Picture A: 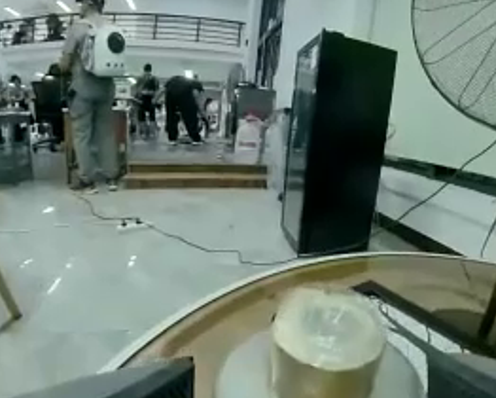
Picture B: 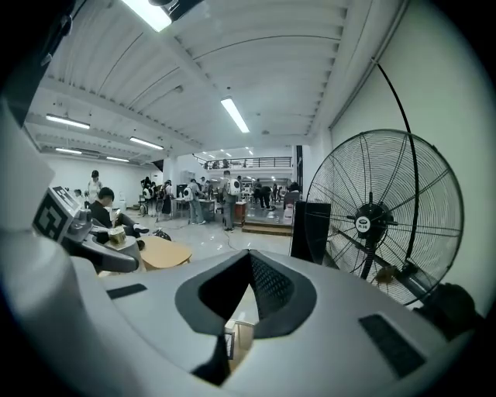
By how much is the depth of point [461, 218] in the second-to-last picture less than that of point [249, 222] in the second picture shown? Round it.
2.3 meters

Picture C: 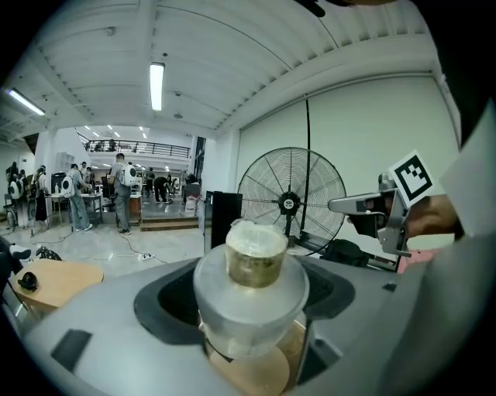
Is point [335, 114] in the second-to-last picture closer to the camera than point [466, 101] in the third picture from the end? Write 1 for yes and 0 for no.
0

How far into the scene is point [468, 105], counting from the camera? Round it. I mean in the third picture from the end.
Roughly 0.7 meters

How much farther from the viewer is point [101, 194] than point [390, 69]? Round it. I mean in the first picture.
Roughly 1.4 meters

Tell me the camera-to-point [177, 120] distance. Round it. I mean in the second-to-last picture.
Roughly 2.4 meters

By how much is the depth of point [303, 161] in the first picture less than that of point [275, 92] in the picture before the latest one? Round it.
0.3 meters

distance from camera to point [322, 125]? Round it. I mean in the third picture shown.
Roughly 1.2 meters

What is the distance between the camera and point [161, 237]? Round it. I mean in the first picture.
Roughly 1.7 meters

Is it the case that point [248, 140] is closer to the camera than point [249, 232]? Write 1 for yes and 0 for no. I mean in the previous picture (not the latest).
0

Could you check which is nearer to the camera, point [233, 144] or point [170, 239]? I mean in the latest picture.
Point [170, 239]

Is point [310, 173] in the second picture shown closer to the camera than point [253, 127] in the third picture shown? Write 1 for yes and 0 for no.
0

